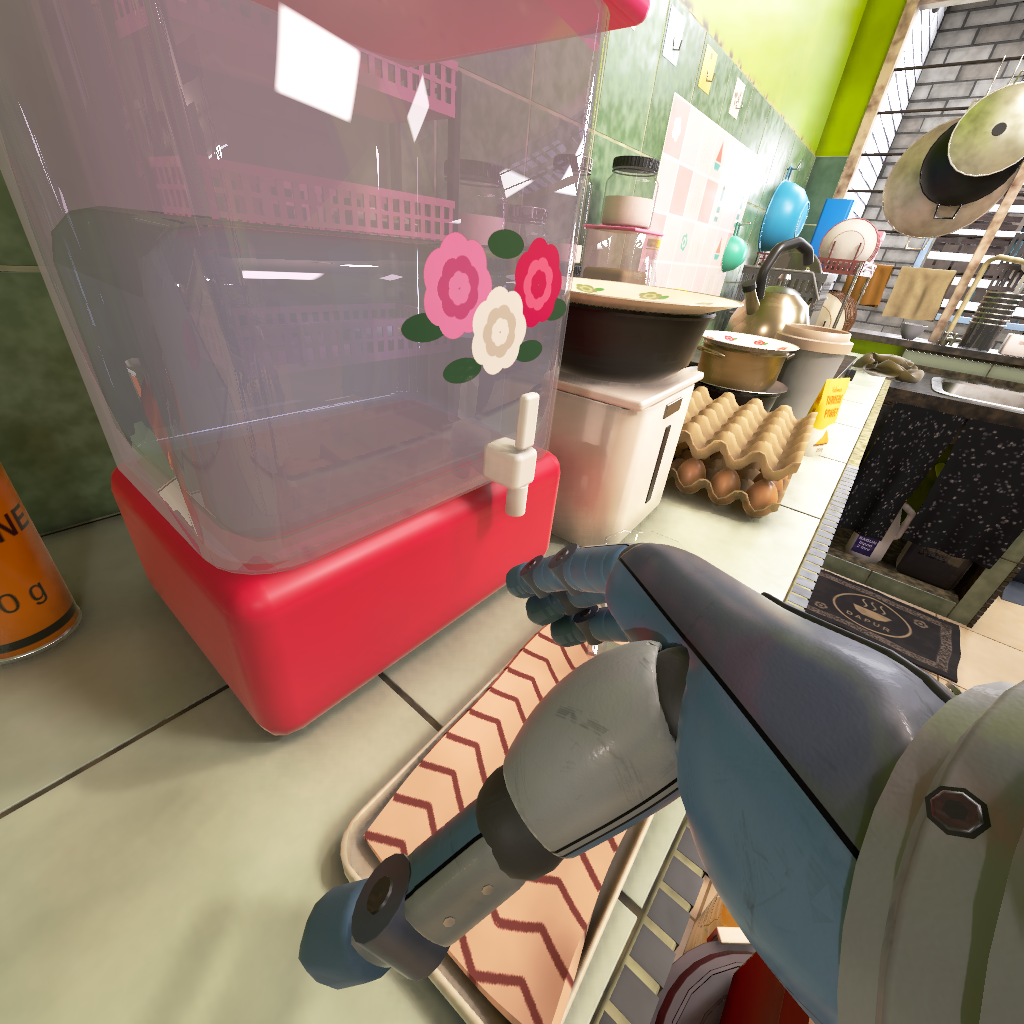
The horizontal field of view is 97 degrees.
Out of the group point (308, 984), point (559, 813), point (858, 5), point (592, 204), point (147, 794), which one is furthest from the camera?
point (858, 5)

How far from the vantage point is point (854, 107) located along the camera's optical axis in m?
1.862

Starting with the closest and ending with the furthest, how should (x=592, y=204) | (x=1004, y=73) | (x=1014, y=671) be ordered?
(x=592, y=204) < (x=1014, y=671) < (x=1004, y=73)

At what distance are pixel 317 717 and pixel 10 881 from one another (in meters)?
0.152

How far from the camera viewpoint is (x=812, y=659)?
0.061m

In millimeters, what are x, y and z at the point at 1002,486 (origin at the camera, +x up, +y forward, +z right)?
(85, 1513, 1643)

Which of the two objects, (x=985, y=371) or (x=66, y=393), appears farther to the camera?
(x=985, y=371)

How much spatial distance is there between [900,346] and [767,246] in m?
0.800

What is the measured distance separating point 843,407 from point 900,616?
1035 mm

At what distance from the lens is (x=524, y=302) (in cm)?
30.9

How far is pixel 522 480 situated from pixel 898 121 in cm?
479.0

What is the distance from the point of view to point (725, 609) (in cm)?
7.7

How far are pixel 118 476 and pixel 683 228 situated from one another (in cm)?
145.2

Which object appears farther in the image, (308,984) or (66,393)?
(66,393)

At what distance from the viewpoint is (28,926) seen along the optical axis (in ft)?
0.705

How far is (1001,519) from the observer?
1.548 metres

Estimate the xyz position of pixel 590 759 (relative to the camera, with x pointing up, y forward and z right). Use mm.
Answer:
(-40, 72, 13)

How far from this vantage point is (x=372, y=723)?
12.55 inches

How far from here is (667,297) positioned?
0.558 metres

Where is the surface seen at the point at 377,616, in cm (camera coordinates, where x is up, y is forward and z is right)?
(-7.2, 31.1, -9.3)

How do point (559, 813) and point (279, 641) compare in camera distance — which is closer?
point (559, 813)

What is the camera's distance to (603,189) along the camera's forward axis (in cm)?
94.1

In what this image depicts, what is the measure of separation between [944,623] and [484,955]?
87.89 inches
